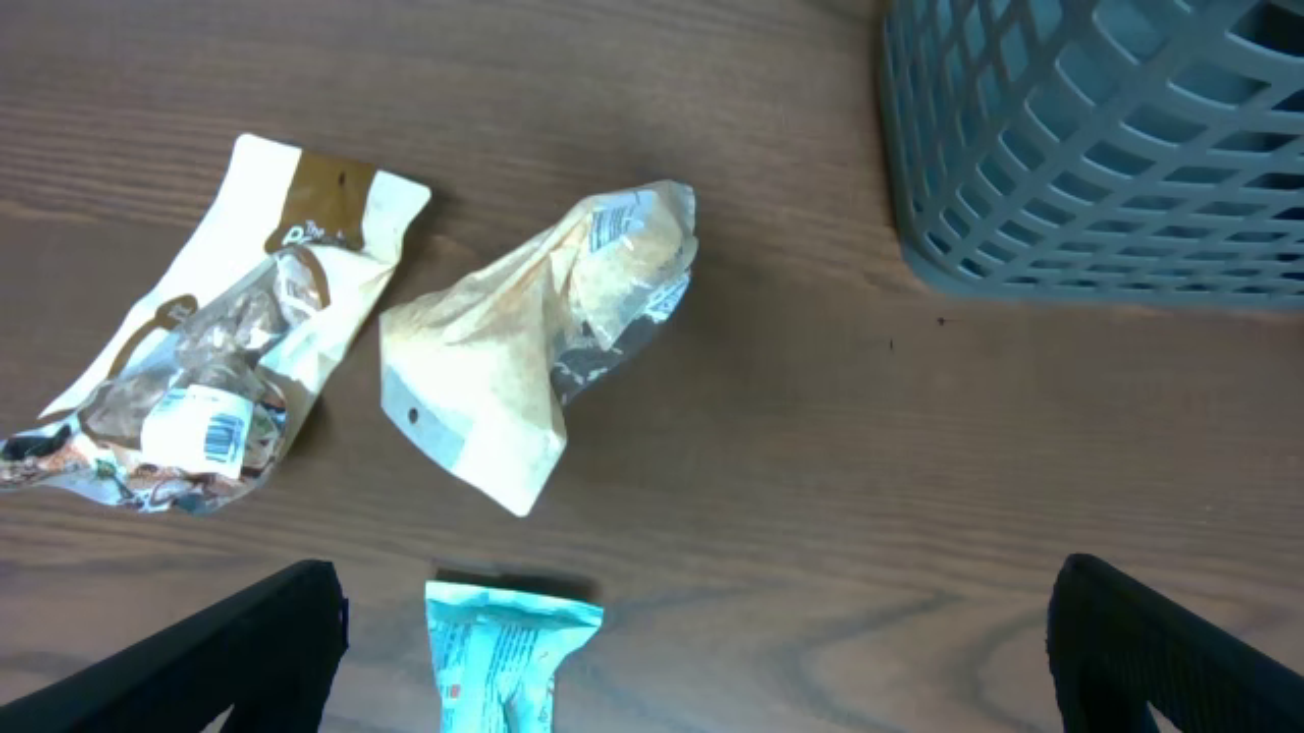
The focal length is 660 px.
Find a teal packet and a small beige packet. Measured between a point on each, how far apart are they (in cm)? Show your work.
Teal packet: at (504, 632), depth ~ 29.2 cm
Small beige packet: at (496, 347), depth ~ 31.5 cm
Gap across the image ~ 12.7 cm
Depth gap = 31.5 - 29.2 = 2.3 cm
Total distance = sqrt(gap across the image**2 + depth gap**2) = sqrt(12.7**2 + 2.3**2) = 12.9 cm
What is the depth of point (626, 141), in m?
0.430
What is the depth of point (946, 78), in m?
0.325
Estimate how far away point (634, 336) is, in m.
0.382
